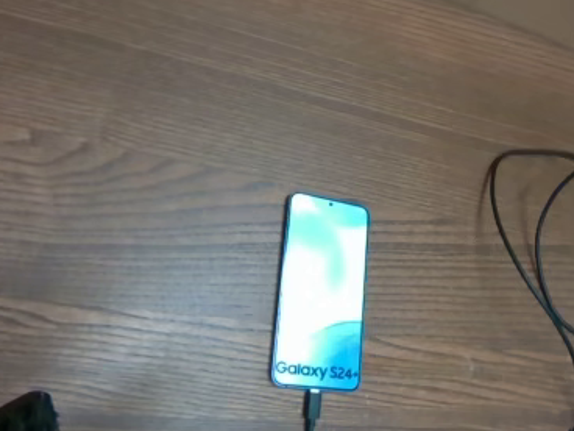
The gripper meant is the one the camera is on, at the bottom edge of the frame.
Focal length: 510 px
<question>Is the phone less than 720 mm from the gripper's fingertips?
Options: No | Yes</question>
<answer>Yes</answer>
